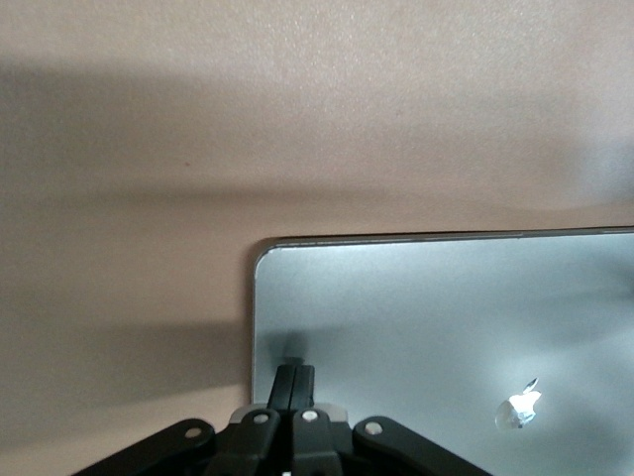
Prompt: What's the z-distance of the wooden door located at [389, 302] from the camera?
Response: Wooden door not visible.

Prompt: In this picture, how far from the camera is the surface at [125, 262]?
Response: 13.7 cm.

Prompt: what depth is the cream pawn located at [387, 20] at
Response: Can't see any cream pawn.

